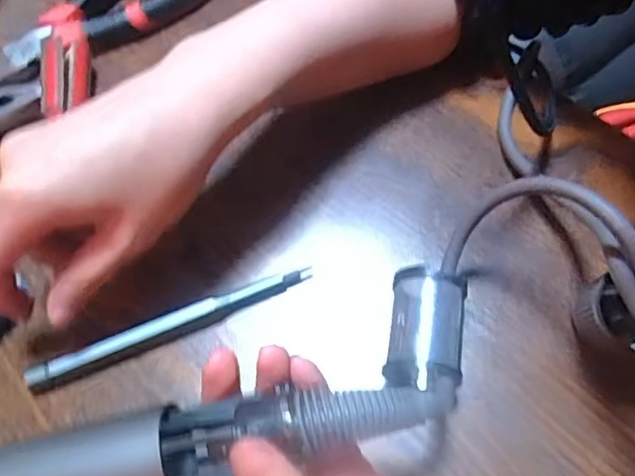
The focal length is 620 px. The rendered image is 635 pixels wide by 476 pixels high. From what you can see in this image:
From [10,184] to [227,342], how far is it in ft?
0.38

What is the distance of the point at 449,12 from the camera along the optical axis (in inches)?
12.06

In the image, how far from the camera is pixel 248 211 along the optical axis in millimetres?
321

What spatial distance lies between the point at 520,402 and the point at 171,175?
0.18 metres

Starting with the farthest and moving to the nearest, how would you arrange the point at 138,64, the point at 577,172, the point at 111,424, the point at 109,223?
the point at 138,64, the point at 577,172, the point at 109,223, the point at 111,424

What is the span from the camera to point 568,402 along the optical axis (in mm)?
267

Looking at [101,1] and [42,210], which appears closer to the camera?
[42,210]

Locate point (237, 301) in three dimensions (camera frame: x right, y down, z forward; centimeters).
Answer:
(-3.8, 3.0, 29.2)

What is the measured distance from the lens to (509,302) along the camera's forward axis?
0.951 feet

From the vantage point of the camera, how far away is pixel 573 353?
0.903ft

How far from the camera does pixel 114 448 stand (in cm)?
20.6

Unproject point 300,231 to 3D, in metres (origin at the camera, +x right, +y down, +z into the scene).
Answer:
(-0.009, -0.004, 0.316)

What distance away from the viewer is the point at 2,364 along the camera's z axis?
289 millimetres

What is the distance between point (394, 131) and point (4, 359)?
226 mm

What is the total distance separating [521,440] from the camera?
26.2 cm

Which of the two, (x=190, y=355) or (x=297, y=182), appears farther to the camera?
(x=297, y=182)

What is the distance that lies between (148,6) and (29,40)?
0.07 metres

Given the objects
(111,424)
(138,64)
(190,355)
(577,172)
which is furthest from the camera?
(138,64)

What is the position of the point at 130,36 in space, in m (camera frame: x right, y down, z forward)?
(-0.113, -0.121, 0.373)

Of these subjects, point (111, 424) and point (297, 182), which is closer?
point (111, 424)

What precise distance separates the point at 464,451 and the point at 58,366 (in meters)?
0.18

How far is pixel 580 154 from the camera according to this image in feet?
1.06
